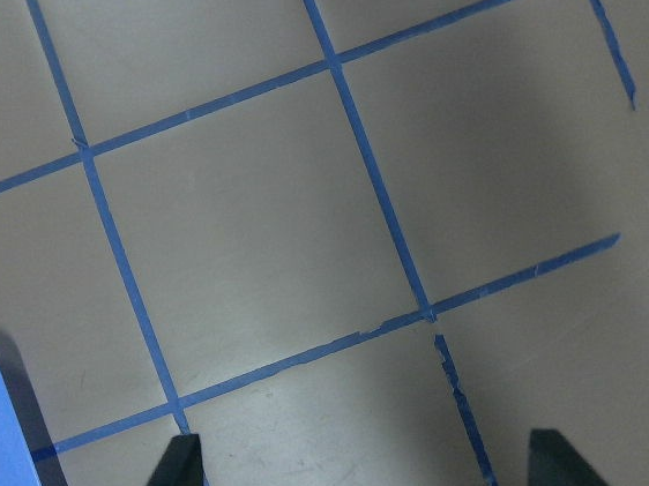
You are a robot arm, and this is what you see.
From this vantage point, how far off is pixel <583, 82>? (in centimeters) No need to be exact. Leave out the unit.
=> 49
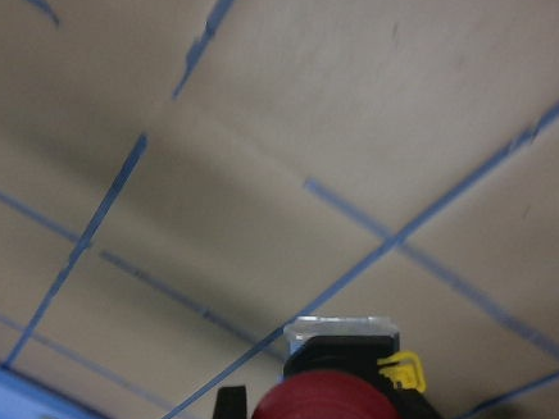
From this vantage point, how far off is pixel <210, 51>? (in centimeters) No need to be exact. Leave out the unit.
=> 46
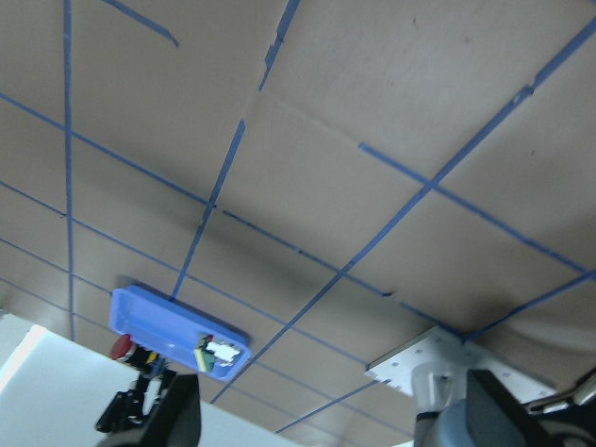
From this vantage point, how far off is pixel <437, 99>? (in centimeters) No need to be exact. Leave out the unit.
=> 45
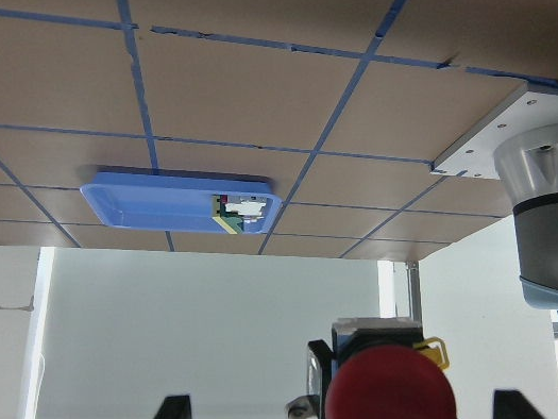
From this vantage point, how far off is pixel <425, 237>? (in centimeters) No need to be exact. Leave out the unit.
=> 122
